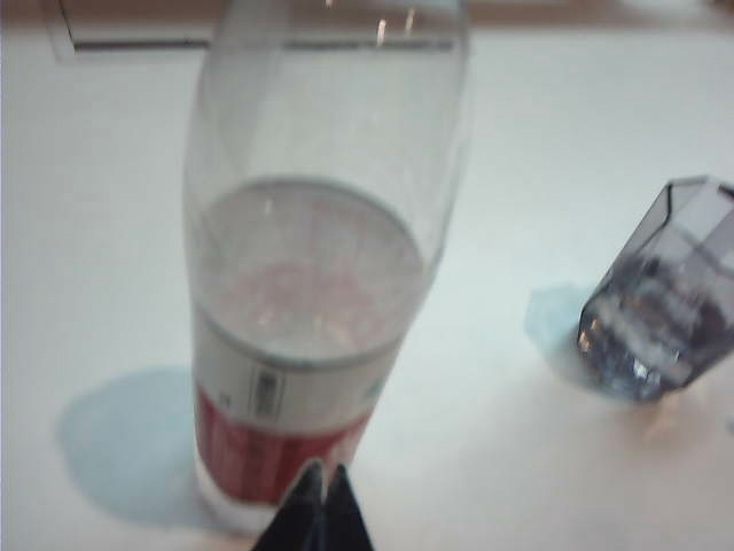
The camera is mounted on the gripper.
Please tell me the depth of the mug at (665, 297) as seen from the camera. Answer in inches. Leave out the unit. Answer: 10.1
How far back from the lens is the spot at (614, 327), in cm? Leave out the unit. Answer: 28.6
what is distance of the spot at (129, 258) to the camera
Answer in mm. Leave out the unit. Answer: 289
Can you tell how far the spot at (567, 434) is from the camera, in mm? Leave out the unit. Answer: 279
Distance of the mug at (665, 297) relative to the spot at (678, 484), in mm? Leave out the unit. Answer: 103
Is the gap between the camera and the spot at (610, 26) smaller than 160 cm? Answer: yes
